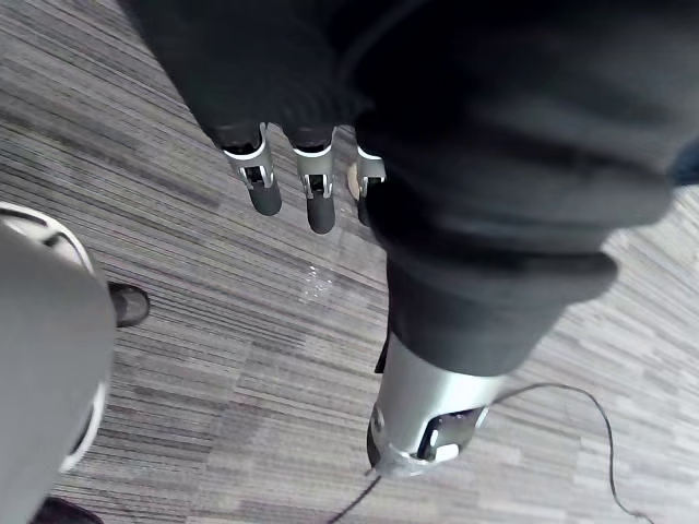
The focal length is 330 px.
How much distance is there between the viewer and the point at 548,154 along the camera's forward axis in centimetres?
5.6

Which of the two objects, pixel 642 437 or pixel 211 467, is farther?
pixel 642 437

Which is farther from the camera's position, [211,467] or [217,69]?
[211,467]

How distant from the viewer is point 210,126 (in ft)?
0.30

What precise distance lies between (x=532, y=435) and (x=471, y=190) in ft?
3.32

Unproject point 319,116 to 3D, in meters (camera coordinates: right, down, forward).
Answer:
(-0.010, -0.040, 0.083)

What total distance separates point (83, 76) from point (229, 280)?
39.1 cm

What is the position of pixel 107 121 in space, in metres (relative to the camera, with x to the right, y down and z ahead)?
(-0.401, -0.245, 0.526)

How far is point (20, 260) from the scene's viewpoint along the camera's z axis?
150mm

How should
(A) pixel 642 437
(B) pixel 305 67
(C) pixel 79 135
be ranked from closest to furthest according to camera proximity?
(B) pixel 305 67, (C) pixel 79 135, (A) pixel 642 437

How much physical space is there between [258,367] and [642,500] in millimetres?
1339

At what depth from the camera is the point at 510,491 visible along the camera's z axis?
829mm

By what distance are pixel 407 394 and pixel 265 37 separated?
0.09m

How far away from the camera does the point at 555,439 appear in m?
0.90

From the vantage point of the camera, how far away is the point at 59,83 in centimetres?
50.1

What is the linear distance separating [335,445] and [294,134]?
0.66 m

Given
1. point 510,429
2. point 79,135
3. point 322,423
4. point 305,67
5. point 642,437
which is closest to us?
point 305,67

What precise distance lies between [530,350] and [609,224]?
41 mm

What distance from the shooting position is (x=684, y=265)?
118.6 cm

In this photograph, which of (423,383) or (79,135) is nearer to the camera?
(423,383)

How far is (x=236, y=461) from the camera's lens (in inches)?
22.92

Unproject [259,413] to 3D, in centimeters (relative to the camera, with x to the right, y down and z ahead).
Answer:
(-17.8, 25.4, 59.9)

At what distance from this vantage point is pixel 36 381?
0.15 meters
